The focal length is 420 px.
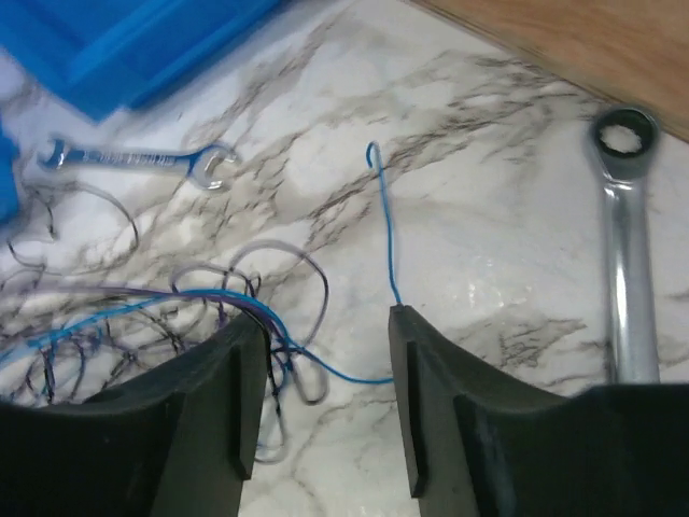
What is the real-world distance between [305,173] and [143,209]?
107 mm

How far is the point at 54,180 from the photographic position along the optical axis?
286mm

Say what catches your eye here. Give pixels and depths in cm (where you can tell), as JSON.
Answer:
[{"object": "blue strand", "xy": [388, 232]}, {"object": "larger ratchet wrench", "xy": [630, 248], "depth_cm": 19.3}, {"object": "small silver spanner", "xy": [140, 159], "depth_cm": 27.2}, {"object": "wooden board", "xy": [581, 43], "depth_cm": 21.1}]

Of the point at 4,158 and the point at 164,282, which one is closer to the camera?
the point at 164,282

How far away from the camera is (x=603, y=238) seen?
201 mm

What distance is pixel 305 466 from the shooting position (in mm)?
211

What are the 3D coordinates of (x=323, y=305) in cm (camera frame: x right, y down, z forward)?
(-1.3, 2.4, 22.6)

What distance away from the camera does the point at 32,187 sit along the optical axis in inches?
11.36

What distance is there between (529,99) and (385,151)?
0.08 m

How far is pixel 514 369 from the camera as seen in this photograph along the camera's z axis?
19.8cm

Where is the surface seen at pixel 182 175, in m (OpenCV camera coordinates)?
(-0.103, -0.053, 0.263)

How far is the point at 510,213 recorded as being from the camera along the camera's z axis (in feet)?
0.70

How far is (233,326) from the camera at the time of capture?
0.393 feet

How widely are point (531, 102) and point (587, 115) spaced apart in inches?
1.12

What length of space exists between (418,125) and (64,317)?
0.802 feet

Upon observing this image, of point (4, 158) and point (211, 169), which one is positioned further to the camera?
point (4, 158)

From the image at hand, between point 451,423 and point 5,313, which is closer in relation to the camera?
point 451,423

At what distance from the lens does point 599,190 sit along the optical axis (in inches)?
8.12
